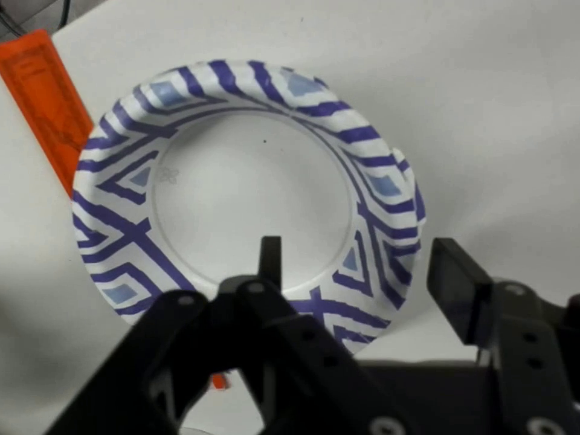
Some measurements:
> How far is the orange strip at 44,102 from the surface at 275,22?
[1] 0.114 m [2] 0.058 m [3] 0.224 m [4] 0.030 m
[1] 0.114 m
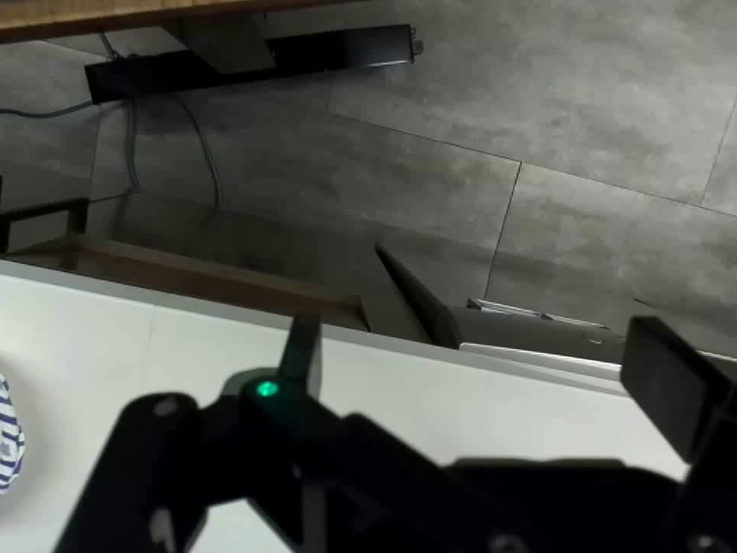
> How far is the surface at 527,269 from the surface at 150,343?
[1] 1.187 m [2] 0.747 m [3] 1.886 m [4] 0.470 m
[1] 1.187 m
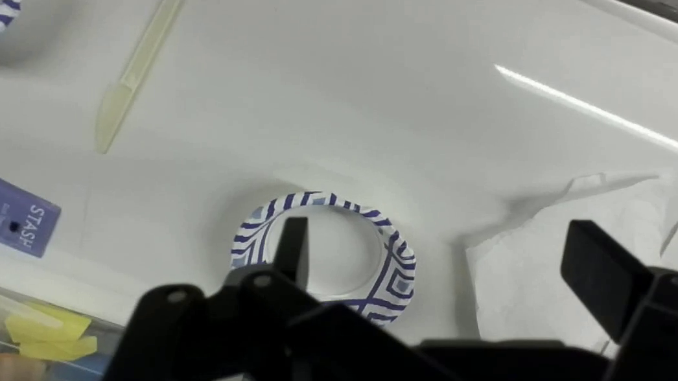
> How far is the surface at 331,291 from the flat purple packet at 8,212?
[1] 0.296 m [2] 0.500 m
[1] 0.296 m
